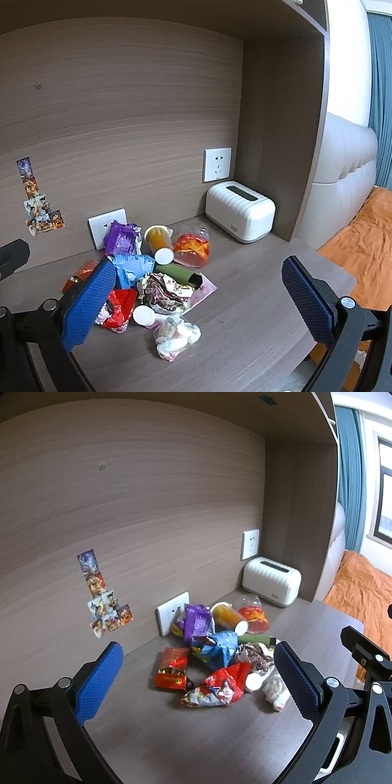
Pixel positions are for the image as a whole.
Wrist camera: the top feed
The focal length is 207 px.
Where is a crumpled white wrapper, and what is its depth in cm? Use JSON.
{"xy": [177, 335], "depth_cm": 23.9}
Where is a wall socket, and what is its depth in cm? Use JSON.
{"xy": [217, 163], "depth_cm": 53.2}
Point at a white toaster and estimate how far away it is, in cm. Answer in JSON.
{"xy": [239, 210], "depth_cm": 45.6}
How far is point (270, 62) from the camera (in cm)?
37.9
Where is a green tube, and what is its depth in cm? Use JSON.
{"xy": [178, 272], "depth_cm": 34.7}
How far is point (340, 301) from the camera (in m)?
0.06
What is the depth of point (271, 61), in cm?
37.5
